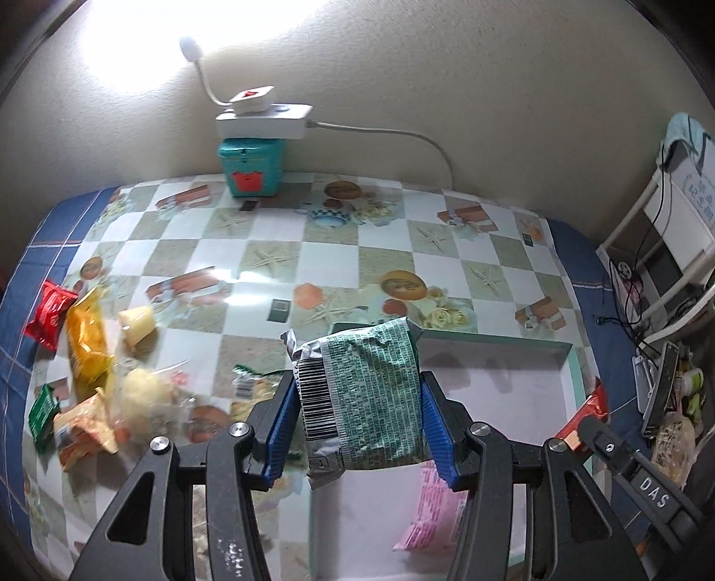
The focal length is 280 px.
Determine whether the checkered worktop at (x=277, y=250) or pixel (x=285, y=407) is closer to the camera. pixel (x=285, y=407)
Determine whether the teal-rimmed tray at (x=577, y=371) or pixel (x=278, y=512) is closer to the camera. pixel (x=278, y=512)
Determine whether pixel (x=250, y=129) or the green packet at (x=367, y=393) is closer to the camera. the green packet at (x=367, y=393)
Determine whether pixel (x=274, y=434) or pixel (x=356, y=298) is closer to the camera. pixel (x=274, y=434)
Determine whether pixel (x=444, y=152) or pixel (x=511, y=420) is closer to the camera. pixel (x=511, y=420)
